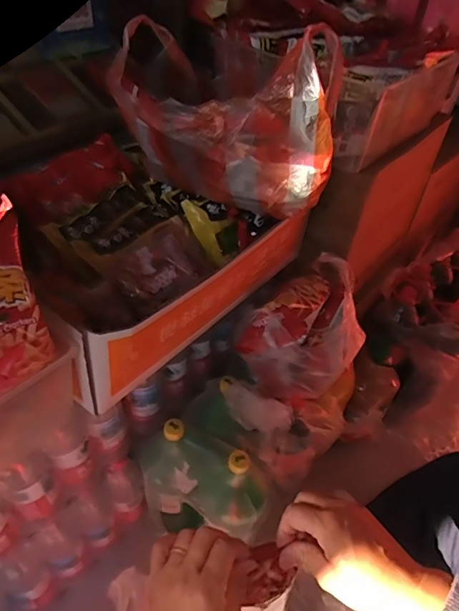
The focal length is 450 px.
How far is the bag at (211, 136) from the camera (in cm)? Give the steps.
Edge pixels: (107, 85), (341, 85)
True size: about 29.5 cm
Apparent size = 341 - 107 = 234 px
Depth = focal length * true size / apparent size = 450 * 29.5 / 234 = 56.7 cm
